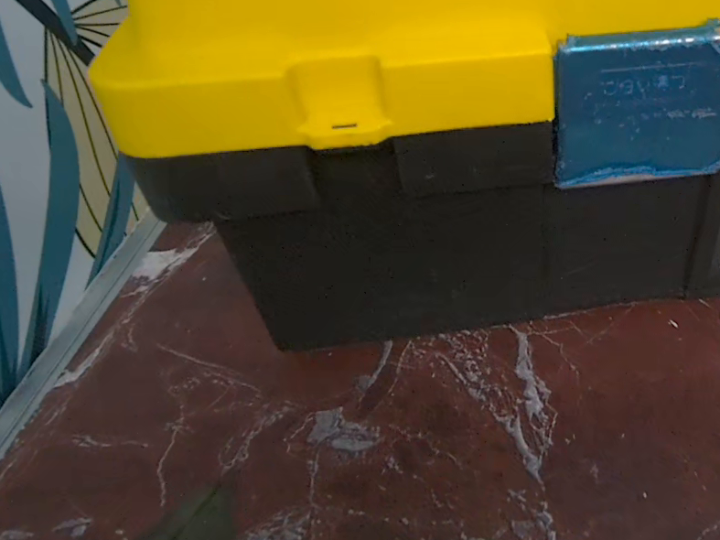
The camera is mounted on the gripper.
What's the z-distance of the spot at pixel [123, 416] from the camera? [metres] approximately 0.328 m
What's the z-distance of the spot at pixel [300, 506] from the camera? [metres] approximately 0.281 m
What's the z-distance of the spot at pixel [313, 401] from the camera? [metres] approximately 0.309 m
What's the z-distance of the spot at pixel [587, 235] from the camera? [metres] approximately 0.250 m
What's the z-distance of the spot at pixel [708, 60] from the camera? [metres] approximately 0.173 m
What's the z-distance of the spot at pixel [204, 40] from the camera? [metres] approximately 0.199 m
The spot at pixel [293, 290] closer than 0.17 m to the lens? nope
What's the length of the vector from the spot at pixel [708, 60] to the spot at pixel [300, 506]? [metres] approximately 0.225 m
